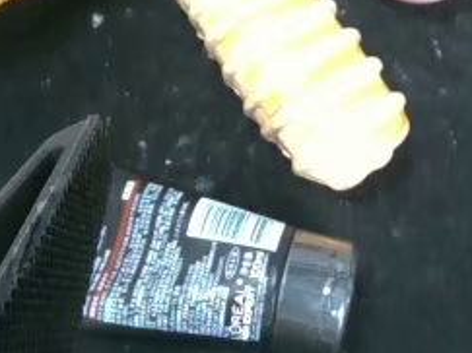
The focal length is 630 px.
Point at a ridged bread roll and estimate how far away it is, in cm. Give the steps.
Pixel: (327, 111)
Edges: (230, 87), (336, 4)
Apparent span = √((336 - 230)² + (87 - 4)²) = 135 px
True span ≈ 6.3 cm
Distance from the camera = focal length · true span / apparent span = 630 · 6.3 / 135 = 29.4 cm
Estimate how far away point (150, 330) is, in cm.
23.8
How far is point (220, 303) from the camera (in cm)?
23.1
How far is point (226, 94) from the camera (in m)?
0.300
